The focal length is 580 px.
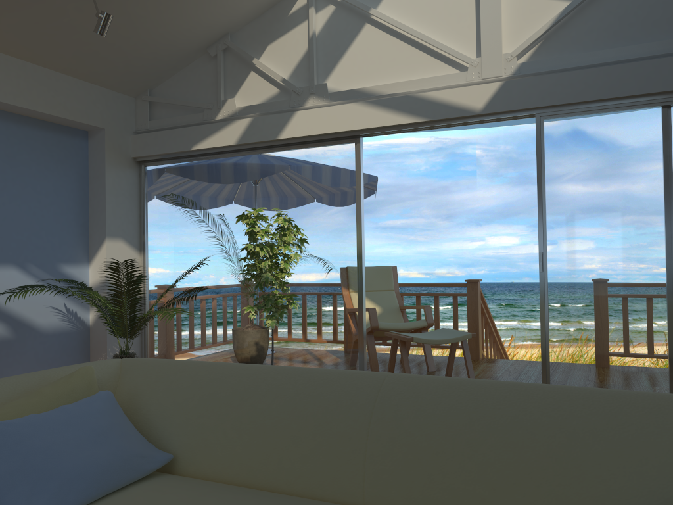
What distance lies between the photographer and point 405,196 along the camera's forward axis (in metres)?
10.7

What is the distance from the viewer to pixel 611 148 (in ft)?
12.0

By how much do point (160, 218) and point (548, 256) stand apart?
3.34 m

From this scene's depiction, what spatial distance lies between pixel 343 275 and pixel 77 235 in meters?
2.32

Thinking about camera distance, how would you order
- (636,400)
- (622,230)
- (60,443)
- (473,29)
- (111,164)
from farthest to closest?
(111,164)
(473,29)
(622,230)
(60,443)
(636,400)

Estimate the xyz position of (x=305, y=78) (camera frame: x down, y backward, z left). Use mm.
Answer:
(-1378, -4621, 242)

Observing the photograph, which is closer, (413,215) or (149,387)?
(149,387)

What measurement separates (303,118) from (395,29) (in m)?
0.94

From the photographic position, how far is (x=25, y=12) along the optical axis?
3.87 m

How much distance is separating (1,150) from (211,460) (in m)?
3.56

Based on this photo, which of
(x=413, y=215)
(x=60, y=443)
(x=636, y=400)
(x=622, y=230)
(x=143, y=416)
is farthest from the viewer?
(x=413, y=215)

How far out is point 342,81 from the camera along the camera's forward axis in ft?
14.7

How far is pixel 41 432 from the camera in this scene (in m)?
1.65

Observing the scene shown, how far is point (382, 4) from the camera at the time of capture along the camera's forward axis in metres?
4.35

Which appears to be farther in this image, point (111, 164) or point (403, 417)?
point (111, 164)

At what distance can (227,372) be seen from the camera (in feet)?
6.66

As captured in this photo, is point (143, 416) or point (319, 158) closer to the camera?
point (143, 416)

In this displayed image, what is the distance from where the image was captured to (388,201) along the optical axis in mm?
10728

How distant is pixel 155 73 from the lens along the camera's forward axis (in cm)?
506

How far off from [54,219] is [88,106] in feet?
3.23

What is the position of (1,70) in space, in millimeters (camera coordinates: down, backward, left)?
(-1301, -4158, 2389)

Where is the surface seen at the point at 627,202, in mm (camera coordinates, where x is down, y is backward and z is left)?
(-311, -3610, -1802)

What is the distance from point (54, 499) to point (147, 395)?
0.57 m
